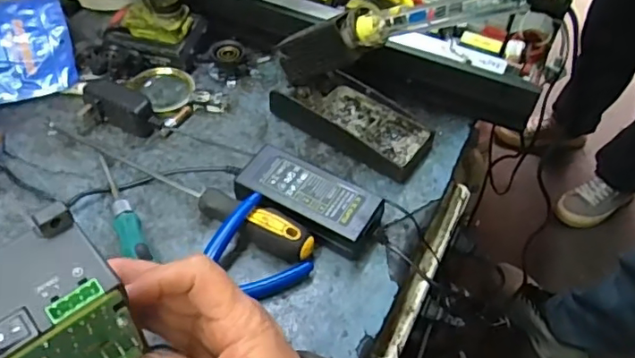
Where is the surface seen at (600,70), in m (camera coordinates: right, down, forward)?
(0.750, -0.288, 1.465)

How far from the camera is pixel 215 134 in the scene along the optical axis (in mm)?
574

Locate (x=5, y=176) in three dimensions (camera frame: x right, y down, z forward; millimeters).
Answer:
(-298, -2, 529)

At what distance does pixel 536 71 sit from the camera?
0.638m

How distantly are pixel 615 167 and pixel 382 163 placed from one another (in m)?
1.271

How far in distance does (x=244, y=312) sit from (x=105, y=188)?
0.275 metres

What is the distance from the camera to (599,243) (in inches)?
61.16

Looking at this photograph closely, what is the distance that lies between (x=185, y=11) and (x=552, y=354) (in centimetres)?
112.6

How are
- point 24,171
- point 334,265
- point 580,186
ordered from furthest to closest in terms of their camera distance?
1. point 580,186
2. point 24,171
3. point 334,265

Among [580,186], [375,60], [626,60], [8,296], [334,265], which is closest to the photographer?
[8,296]

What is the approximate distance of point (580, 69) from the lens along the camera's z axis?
1545 mm

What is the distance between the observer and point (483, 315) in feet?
4.276

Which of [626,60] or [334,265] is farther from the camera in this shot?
[626,60]

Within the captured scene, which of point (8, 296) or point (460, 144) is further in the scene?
point (460, 144)

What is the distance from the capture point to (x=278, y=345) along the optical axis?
31.3 centimetres

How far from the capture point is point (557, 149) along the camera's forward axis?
66.54 inches

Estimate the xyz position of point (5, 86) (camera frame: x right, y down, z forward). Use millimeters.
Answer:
(-328, -97, 582)

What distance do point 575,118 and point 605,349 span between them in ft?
2.458

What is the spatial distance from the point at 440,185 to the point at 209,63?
0.296 m

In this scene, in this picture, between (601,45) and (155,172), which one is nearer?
(155,172)

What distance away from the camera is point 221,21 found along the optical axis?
66.1 cm

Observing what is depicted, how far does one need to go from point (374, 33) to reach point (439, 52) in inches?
5.02

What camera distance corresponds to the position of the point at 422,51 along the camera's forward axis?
57.4cm
